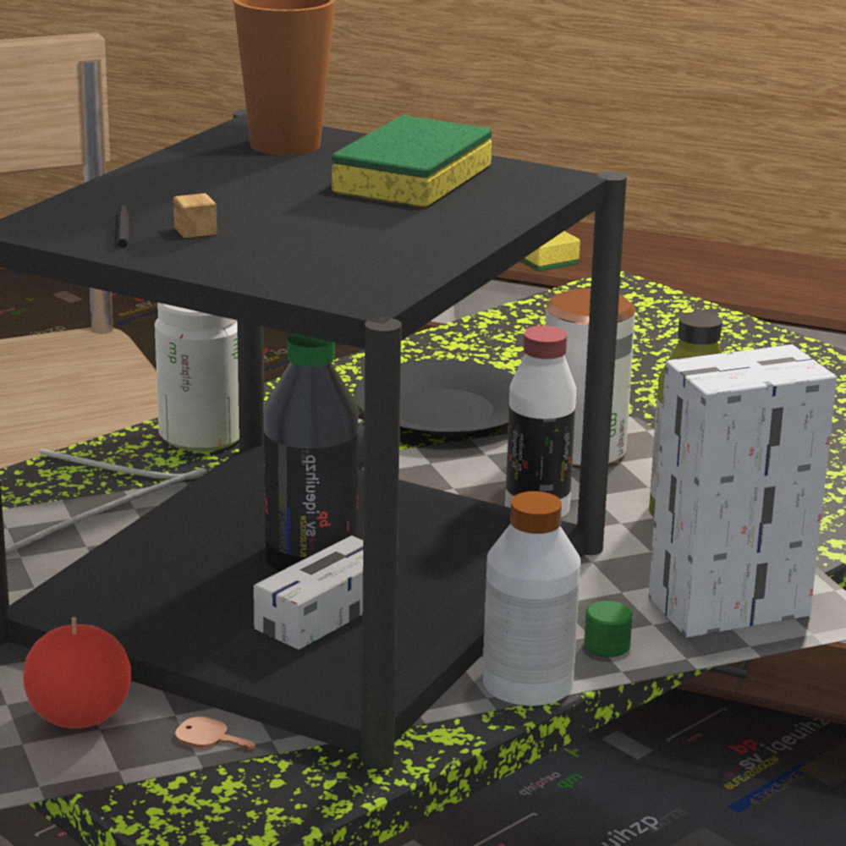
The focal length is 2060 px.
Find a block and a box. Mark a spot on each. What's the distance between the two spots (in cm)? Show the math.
Block: at (195, 216), depth ≈ 118.5 cm
Box: at (312, 596), depth ≈ 125.8 cm
Difference in the image plane ≈ 23.4 cm
Depth difference = 125.8 − 118.5 = 7.3 cm
Straight-line distance = √(difference in the image plane² + depth difference²) = √(23.4² + 7.3²) = 24.5 cm
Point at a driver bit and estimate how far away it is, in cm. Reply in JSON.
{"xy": [123, 227], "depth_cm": 118.8}
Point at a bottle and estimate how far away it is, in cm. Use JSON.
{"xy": [309, 456], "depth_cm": 131.1}
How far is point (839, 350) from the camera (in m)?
1.771
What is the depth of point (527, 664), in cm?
122.8
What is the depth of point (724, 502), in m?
1.284
